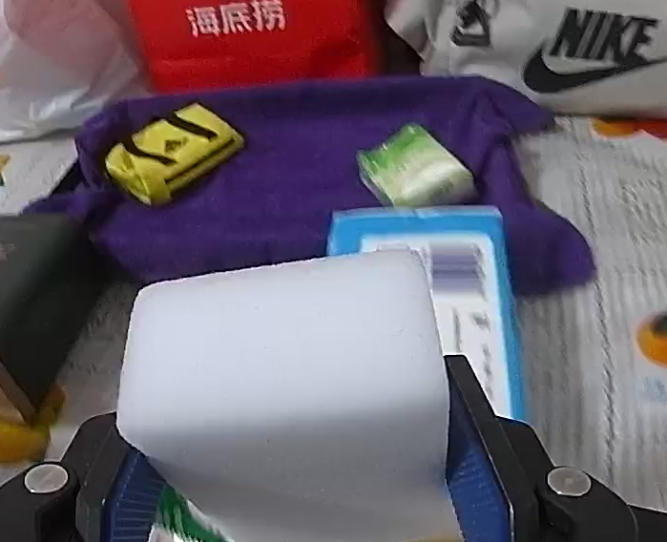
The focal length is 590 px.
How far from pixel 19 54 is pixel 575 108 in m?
0.503

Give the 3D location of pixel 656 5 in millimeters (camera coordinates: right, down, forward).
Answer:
(263, -205, 385)

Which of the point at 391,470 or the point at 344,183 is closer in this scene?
the point at 391,470

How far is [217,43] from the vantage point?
1.671 ft

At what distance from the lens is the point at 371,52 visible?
1.669 feet

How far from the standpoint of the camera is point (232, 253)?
339 millimetres

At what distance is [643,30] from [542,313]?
0.262 m

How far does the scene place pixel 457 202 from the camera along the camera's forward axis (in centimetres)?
36.7

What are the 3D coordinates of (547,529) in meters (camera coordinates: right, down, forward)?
(0.029, 0.036, 0.072)

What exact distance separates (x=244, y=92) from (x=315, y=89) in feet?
0.205

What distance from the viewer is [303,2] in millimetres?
463

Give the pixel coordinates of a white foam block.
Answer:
[287,399]

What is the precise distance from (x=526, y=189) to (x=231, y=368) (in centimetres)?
31.2

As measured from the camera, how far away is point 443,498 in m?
0.112

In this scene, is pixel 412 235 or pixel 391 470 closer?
pixel 391 470

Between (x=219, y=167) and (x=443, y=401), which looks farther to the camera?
(x=219, y=167)

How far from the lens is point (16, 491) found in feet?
0.231

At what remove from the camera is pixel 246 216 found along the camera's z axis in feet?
1.342
